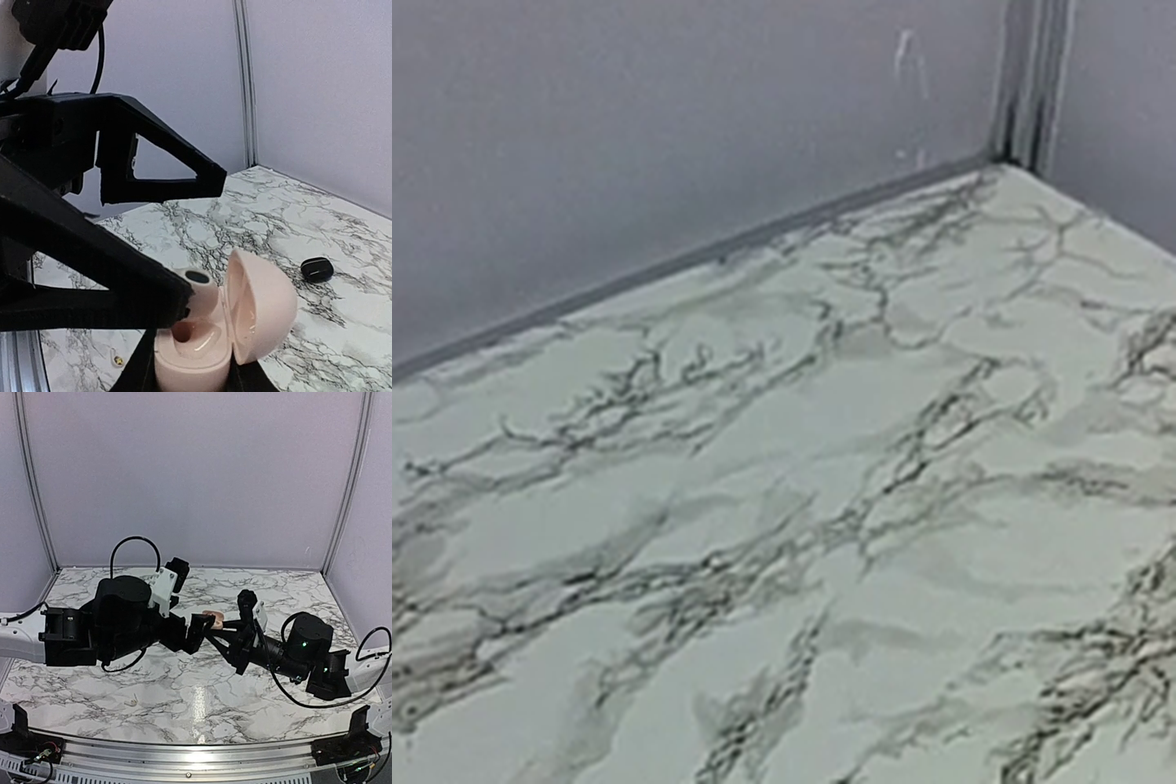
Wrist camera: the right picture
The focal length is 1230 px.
Could you check which is nearer to the camera, the spot at pixel (x=412, y=162) or the spot at pixel (x=944, y=705)? Use a full sentence. Of the two, the spot at pixel (x=412, y=162) and the spot at pixel (x=944, y=705), the one nearest the camera is the spot at pixel (x=944, y=705).
What is the depth value of the marble table at pixel (x=867, y=567)? Use a full sentence. The distance between the camera and the marble table at pixel (x=867, y=567) comes out to 52.3 cm.
Which is closer: the spot at pixel (x=1024, y=406), the spot at pixel (x=1086, y=683)? Use a full sentence. When the spot at pixel (x=1024, y=406) and the spot at pixel (x=1086, y=683) are compared by distance to the camera, the closer is the spot at pixel (x=1086, y=683).
